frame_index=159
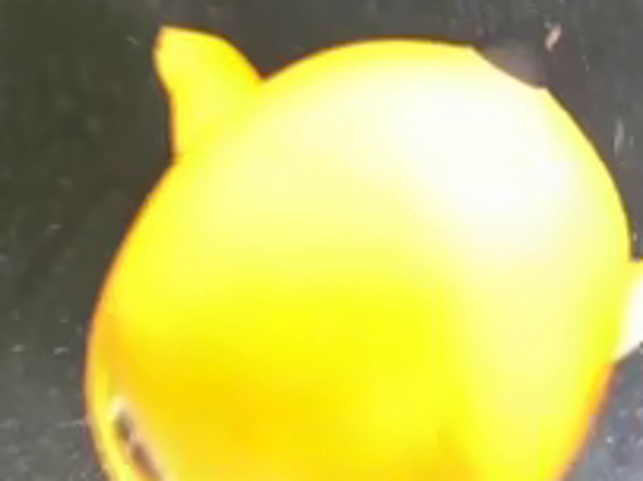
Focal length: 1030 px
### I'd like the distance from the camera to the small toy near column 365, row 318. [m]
Approximately 0.113 m.

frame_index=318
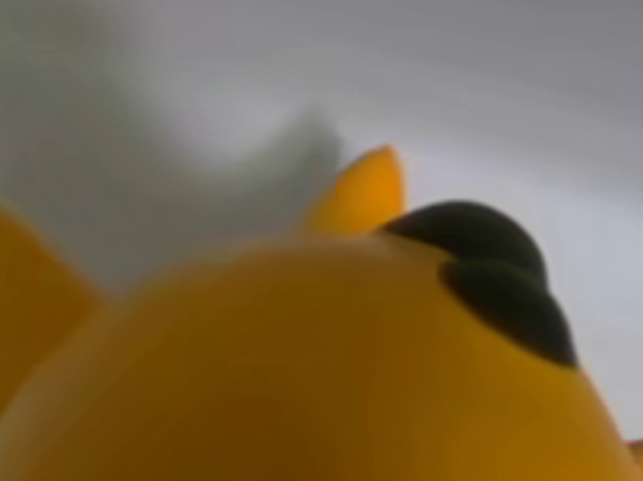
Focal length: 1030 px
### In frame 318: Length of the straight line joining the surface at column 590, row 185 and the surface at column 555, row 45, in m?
Approximately 0.031 m.

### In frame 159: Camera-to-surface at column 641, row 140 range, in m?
Approximately 0.236 m.

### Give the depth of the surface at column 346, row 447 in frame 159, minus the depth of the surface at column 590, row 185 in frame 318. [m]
-0.090 m.

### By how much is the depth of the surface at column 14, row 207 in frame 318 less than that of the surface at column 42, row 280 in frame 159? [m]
0.048 m.

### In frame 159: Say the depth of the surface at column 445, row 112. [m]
Approximately 0.119 m.

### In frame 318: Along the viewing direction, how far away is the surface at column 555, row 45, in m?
Approximately 0.215 m.

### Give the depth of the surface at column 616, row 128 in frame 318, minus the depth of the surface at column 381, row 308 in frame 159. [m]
0.096 m.

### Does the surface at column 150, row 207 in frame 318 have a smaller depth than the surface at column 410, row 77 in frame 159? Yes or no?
No.

